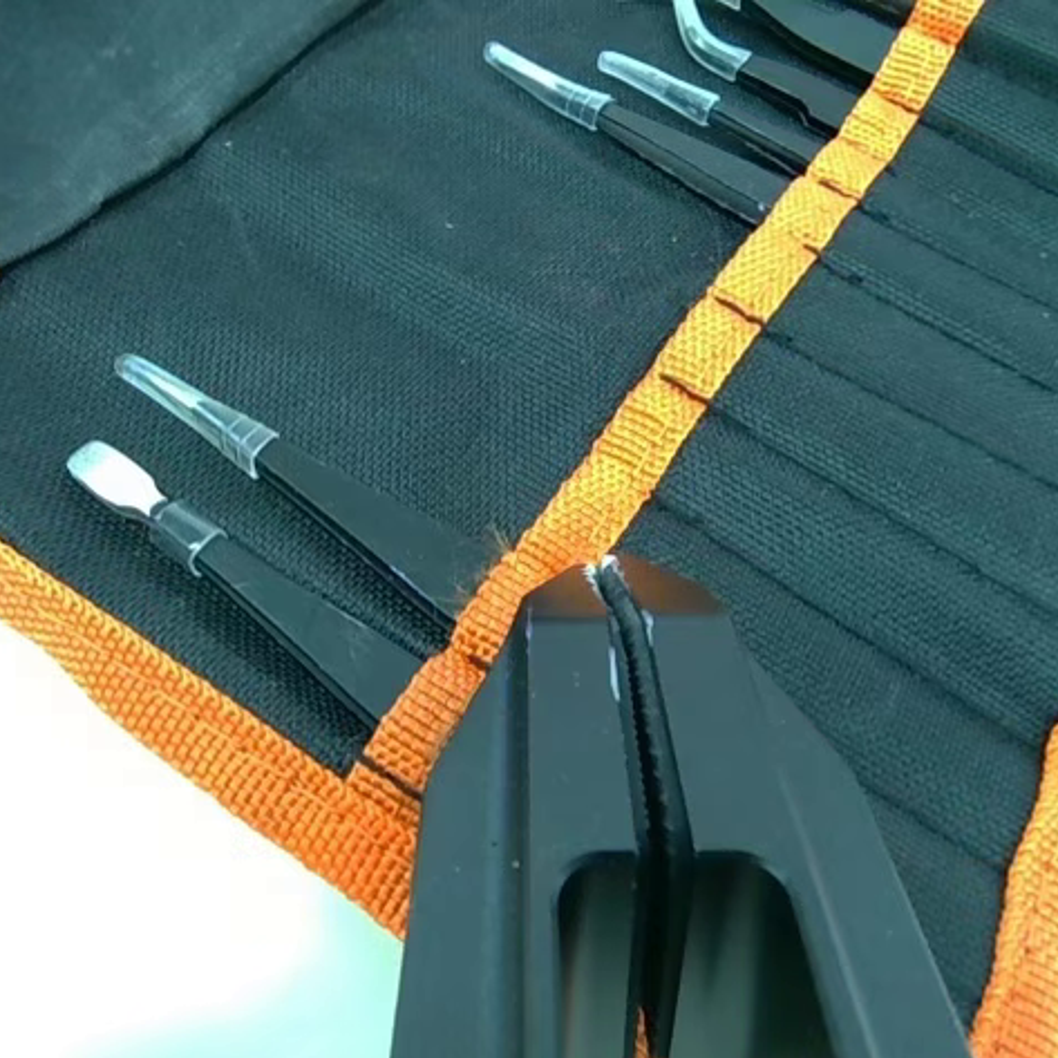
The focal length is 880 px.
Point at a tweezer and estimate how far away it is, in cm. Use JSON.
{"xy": [743, 189], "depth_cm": 14.7}
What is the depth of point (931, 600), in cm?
11.5
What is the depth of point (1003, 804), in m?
0.10
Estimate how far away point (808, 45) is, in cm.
16.1
